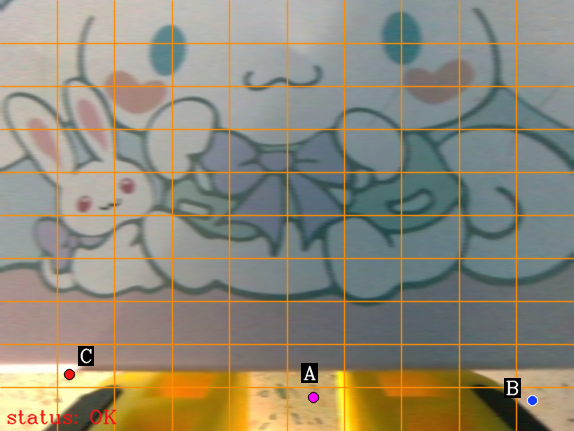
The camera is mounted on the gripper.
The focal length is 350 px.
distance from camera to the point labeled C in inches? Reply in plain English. It's about 4.7 in away.
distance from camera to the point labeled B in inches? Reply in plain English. Approximately 4.3 in.
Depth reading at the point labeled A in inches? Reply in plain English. 4.5 in from the camera.
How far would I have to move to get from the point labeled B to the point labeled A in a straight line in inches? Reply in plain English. Best guess: 2.7 in.
